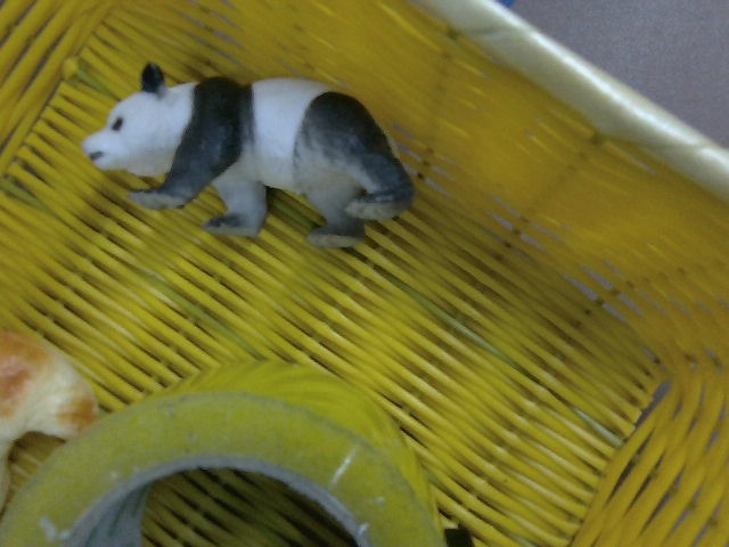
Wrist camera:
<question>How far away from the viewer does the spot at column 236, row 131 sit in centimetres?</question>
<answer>14.2 centimetres from the camera.</answer>
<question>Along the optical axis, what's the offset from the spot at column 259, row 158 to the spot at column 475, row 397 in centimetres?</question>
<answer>Roughly 2.6 centimetres farther from the camera.</answer>
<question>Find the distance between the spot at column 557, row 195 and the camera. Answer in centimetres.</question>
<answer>I'd estimate 14.1 centimetres.</answer>
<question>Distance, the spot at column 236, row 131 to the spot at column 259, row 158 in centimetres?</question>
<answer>It comes to 1.0 centimetres.</answer>
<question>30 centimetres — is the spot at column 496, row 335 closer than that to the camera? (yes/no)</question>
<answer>Yes</answer>
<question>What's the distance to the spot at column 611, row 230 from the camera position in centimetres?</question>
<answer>Around 14.1 centimetres.</answer>
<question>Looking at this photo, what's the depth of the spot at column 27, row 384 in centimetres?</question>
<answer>The camera is 15.5 centimetres from the spot at column 27, row 384.</answer>
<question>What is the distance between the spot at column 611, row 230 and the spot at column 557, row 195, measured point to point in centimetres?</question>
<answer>The distance is about 1.7 centimetres.</answer>
